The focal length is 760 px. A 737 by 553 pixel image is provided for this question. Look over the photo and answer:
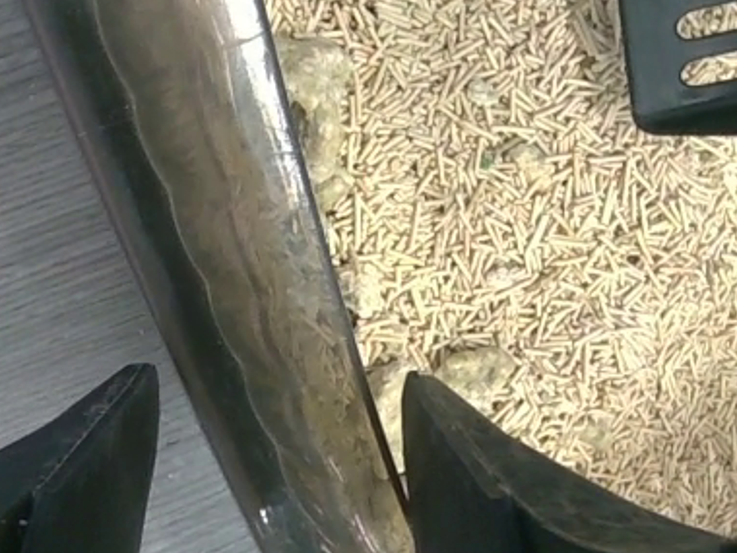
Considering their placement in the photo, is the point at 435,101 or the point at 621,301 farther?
the point at 621,301

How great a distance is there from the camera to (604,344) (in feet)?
0.761

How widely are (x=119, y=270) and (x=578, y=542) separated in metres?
0.159

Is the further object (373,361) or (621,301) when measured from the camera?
(621,301)

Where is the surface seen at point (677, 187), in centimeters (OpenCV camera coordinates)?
(9.0, -2.6, 23.4)

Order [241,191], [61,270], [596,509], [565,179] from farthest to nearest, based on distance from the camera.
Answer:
[565,179] → [61,270] → [241,191] → [596,509]

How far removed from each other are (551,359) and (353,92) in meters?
0.095

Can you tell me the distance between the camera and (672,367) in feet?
0.812

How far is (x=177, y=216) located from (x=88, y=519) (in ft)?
0.155

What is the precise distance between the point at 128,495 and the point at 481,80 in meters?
0.141

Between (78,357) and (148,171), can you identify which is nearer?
(148,171)

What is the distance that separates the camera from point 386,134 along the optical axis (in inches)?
7.79

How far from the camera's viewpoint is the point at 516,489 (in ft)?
0.292

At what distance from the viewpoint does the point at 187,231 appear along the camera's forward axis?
0.387ft

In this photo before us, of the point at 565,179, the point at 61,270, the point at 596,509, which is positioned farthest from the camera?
the point at 565,179

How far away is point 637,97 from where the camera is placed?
207 millimetres

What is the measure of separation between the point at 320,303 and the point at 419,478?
3.5cm

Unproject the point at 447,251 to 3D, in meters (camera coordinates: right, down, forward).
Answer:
(0.020, -0.007, 0.206)

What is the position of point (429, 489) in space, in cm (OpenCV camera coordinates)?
(0.9, 3.3, 12.0)

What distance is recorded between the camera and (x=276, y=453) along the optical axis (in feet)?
0.427

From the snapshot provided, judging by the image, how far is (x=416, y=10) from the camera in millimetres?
198

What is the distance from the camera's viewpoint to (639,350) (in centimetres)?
24.0

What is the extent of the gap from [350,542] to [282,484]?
0.055ft
